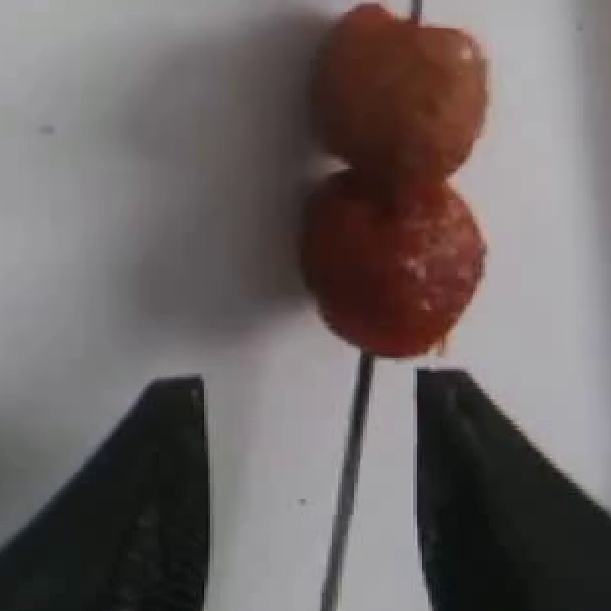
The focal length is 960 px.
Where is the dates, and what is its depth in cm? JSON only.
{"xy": [397, 93], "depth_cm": 12.0}
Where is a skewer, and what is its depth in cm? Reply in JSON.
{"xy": [346, 499], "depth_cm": 15.5}
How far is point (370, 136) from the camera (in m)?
0.122
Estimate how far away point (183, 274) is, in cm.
13.4
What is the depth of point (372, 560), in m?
0.160
